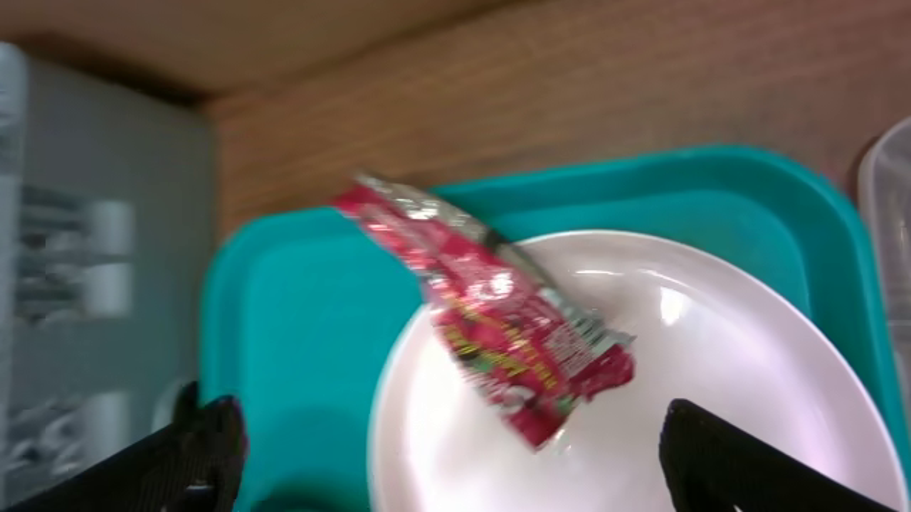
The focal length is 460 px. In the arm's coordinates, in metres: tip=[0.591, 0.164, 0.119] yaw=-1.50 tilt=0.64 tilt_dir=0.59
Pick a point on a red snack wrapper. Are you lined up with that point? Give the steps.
Red snack wrapper: at (535, 349)
Where the gripper would land, going straight down: (533, 369)
Offset right in the picture ≈ 0.002 m
Offset up in the picture ≈ 0.008 m
Picture right, in the arm's axes = (cos(yaw), sin(yaw)) = (cos(-1.50), sin(-1.50)) = (0.071, -0.997)
Picture up, in the arm's axes = (-sin(yaw), cos(yaw)) = (0.997, 0.071)
Move = offset right · picture right + offset up · picture up = 0.002 · (0.071, -0.997) + 0.008 · (0.997, 0.071) = (0.008, -0.001) m
Goal = tip + move = (0.591, 0.164) + (0.008, -0.001) = (0.599, 0.163) m
Distance to move = √(0.008² + (-0.001)²) = 0.008 m
Lined up (within 0.02 m)? 0.008 < 0.02, so yes
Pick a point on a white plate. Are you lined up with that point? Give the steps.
White plate: at (732, 353)
Where the gripper would land, going straight down: (533, 369)
Offset right in the picture ≈ 0.073 m
Offset up in the picture ≈ 0.008 m
Picture right, in the arm's axes = (cos(yaw), sin(yaw)) = (cos(-1.50), sin(-1.50)) = (0.071, -0.997)
Picture up, in the arm's axes = (-sin(yaw), cos(yaw)) = (0.997, 0.071)
Move = offset right · picture right + offset up · picture up = 0.073 · (0.071, -0.997) + 0.008 · (0.997, 0.071) = (0.013, -0.072) m
Goal = tip + move = (0.591, 0.164) + (0.013, -0.072) = (0.604, 0.092) m
Distance to move = √(0.013² + (-0.072)²) = 0.073 m
Lined up (within 0.02 m)? 0.073 ≥ 0.02, so no
